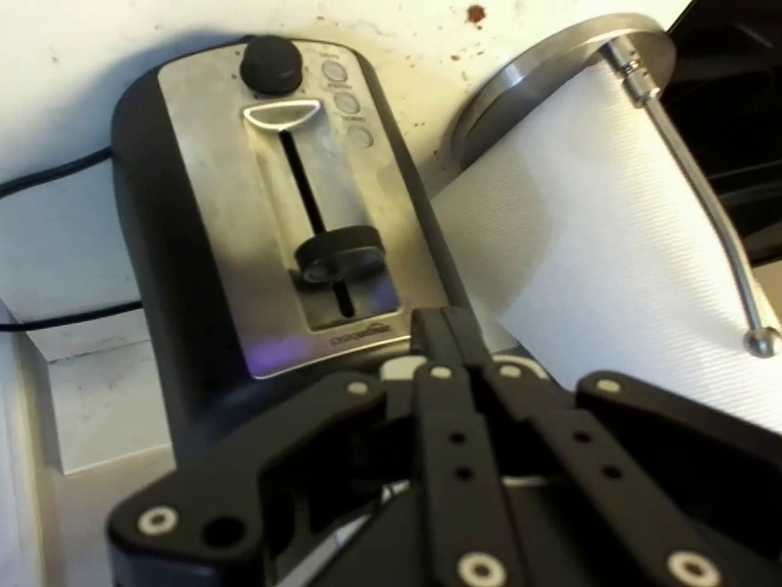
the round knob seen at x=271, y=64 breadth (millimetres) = 28
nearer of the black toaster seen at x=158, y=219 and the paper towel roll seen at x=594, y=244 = black toaster
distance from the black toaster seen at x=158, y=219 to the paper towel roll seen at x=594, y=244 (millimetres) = 268
